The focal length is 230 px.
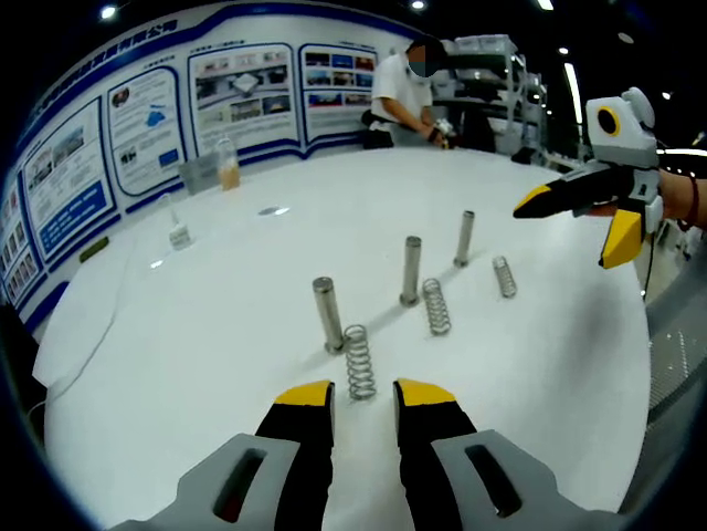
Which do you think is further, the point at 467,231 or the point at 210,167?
the point at 210,167

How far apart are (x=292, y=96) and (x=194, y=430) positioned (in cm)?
235.6

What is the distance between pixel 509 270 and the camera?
20.3 centimetres

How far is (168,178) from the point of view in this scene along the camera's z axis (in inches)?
52.61

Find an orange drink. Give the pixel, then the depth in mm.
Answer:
(227, 166), 613 mm

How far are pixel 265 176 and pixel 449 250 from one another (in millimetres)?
739

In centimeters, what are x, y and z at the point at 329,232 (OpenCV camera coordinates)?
(-4.0, -5.1, 31.1)

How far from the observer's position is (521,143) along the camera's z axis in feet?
5.417

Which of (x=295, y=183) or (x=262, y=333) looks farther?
(x=295, y=183)

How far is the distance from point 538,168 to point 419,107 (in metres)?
0.858

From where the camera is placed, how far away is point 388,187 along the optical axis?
48.2 centimetres

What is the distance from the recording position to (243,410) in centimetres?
11.7

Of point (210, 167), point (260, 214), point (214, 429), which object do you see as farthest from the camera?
point (210, 167)

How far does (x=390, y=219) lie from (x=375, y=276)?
13.9 cm

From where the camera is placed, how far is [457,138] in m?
2.039

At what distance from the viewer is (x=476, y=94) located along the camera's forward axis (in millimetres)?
1548

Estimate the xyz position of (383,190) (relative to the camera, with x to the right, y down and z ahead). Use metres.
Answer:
(0.051, -0.165, 0.461)

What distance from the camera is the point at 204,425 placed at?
0.103 m
